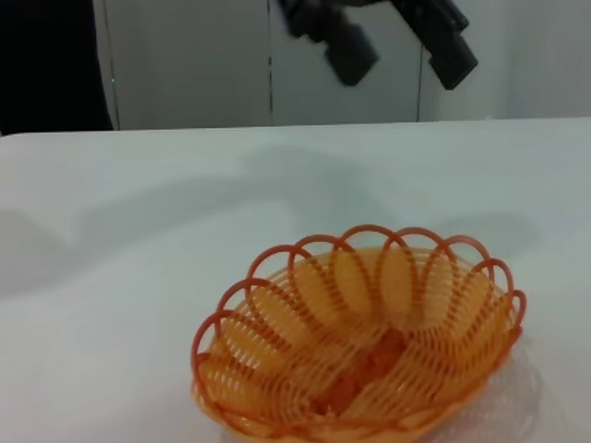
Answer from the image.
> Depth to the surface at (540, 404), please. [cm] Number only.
46.5
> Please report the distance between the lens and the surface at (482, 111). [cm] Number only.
133.2
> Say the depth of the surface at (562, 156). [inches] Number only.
30.4
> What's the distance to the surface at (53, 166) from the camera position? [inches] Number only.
28.2
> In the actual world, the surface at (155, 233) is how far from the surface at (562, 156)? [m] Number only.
0.372
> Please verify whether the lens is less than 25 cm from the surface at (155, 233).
no
